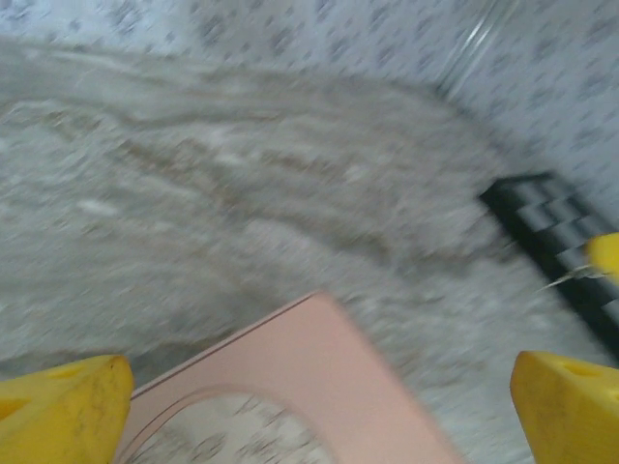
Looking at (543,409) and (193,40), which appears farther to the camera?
(193,40)

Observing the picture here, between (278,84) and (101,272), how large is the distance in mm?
408

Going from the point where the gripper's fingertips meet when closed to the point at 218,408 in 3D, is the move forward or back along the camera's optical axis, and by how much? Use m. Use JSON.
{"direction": "forward", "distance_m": 0.101}

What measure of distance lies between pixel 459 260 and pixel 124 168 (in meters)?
0.404

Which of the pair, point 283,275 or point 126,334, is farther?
point 283,275

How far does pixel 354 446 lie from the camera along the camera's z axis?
0.206m

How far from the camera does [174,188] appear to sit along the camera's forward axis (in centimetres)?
38.7

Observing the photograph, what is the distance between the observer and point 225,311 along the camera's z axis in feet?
1.062

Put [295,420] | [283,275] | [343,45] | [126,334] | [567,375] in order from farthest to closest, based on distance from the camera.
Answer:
[343,45]
[283,275]
[126,334]
[295,420]
[567,375]

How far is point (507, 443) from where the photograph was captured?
343mm

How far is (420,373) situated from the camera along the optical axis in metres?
0.356

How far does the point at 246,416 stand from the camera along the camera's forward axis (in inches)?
7.75

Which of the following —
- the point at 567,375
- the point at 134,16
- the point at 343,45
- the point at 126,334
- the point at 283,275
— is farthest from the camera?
the point at 343,45

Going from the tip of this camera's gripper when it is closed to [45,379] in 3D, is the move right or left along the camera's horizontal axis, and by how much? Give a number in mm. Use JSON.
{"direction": "left", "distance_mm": 56}

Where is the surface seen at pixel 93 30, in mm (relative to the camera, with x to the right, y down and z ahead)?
(-276, -260, 484)

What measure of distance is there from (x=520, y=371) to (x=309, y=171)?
41.0 centimetres

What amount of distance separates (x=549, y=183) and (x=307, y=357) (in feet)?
1.882

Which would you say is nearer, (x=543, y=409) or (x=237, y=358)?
(x=543, y=409)

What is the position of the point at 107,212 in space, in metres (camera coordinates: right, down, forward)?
(-0.180, -0.018, 0.341)

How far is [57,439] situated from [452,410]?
0.350 meters

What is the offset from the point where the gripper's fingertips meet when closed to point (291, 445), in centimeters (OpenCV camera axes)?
(-1.0, 7.6, 10.3)

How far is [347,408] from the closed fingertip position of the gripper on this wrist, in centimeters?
14.4

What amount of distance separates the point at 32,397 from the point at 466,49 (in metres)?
0.905

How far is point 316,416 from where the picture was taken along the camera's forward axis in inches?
8.25

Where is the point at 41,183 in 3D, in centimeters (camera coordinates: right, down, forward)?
(-23.7, -4.3, 33.4)

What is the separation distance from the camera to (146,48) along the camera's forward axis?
1.717 ft

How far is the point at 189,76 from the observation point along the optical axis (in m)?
0.519
